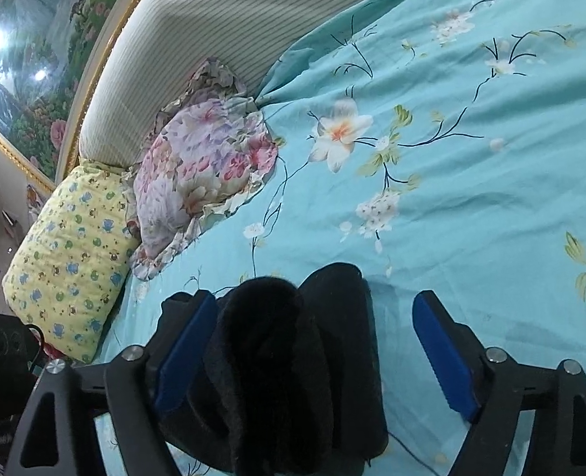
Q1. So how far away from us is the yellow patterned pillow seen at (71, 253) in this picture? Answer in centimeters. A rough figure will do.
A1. 61 cm

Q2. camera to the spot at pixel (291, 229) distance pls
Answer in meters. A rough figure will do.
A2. 0.32 m

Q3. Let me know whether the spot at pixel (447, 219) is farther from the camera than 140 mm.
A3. Yes

